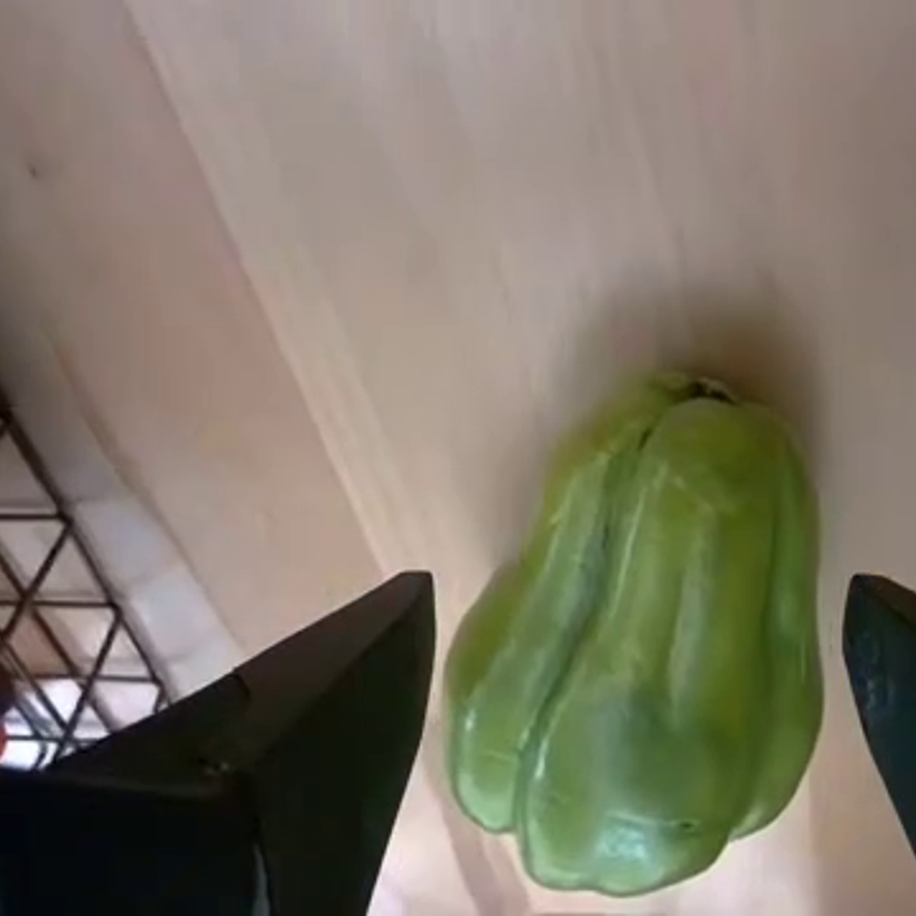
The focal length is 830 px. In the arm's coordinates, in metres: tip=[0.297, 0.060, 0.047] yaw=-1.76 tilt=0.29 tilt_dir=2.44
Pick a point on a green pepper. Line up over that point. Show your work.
Green pepper: pixel (642, 637)
Going straight down, the gripper lands at: (658, 511)
Gap right in the picture ≈ -0.001 m
Gap up in the picture ≈ -0.018 m
Picture right, in the arm's axes = (cos(yaw), sin(yaw)) = (cos(-1.76), sin(-1.76)) = (-0.188, -0.982)
Picture up, in the arm's axes = (-sin(yaw), cos(yaw)) = (0.982, -0.188)
Move = gap right * picture right + gap up * picture up = -0.001 * (-0.188, -0.982) + (-0.018) * (0.982, -0.188) = (-0.017, 0.004) m
New position = tip + move = (0.297, 0.060) + (-0.017, 0.004) = (0.280, 0.064) m
Length of the move = sqrt((-0.017)^2 + 0.004^2) = 0.017 m
Lined up before moving (within 0.02 m)? 0.017 < 0.02, so yes
